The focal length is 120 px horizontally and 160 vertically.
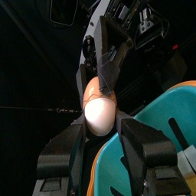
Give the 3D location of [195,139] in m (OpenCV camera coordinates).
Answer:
(0.209, 0.063, 0.247)

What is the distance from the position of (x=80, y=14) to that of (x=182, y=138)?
0.964 feet

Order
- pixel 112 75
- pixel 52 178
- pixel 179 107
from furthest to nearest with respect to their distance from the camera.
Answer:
pixel 179 107 → pixel 112 75 → pixel 52 178

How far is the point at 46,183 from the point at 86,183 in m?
0.468

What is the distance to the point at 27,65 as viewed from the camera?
59.2cm

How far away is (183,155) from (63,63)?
64.5 cm

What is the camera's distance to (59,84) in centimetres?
70.7

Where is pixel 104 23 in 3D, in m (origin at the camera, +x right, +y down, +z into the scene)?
(0.012, -0.080, 0.167)

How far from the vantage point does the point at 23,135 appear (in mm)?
451

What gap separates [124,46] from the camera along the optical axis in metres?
0.174

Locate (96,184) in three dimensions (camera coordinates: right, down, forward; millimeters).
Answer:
(2, 141, 259)

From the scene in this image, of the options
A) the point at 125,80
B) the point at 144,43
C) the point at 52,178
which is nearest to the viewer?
the point at 52,178

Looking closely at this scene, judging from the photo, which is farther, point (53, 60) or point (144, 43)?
point (53, 60)

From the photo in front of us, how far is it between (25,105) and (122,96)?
1.532ft

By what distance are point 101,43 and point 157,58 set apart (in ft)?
0.987

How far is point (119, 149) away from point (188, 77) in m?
0.306

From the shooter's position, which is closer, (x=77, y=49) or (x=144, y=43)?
(x=144, y=43)

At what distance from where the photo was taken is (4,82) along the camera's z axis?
0.472 m

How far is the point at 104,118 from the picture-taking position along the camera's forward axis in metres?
0.124

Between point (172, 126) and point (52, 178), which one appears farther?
point (172, 126)

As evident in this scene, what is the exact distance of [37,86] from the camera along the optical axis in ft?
1.920

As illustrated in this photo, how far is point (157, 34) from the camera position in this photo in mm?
358

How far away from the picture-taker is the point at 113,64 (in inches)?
5.98
